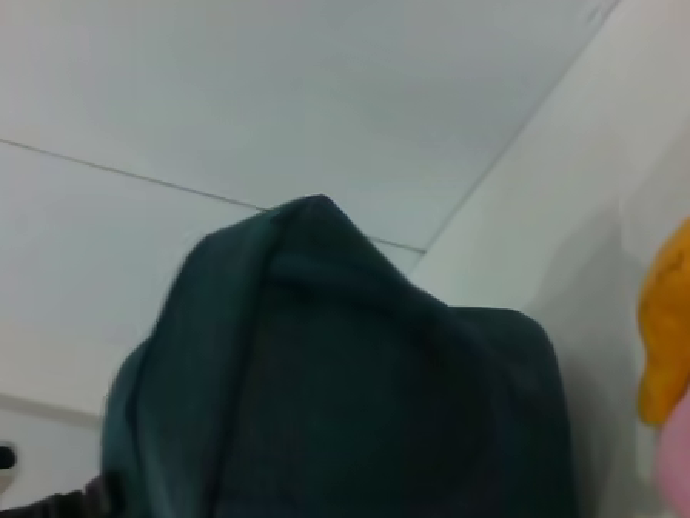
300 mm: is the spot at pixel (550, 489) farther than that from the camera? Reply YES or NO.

YES.

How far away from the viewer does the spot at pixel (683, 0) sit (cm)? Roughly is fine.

Roughly 47 cm.

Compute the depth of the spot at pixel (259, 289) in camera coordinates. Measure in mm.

Roughly 376 mm.

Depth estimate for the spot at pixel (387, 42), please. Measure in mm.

Roughly 589 mm.

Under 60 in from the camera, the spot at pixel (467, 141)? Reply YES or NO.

YES.

